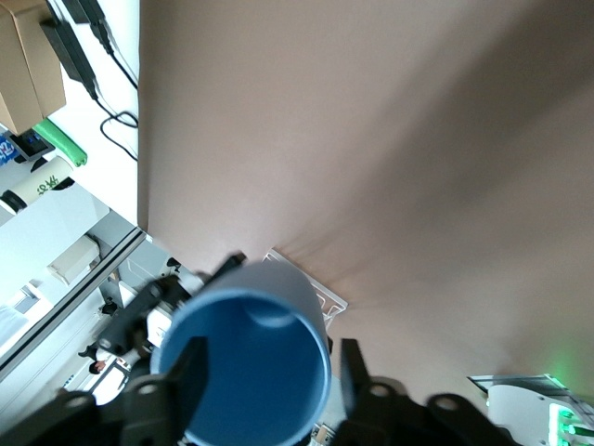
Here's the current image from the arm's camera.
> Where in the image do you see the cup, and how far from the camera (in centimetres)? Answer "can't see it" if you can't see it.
(251, 361), 21 centimeters
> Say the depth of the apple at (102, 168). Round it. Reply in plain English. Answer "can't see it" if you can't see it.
can't see it
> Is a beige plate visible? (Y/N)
N
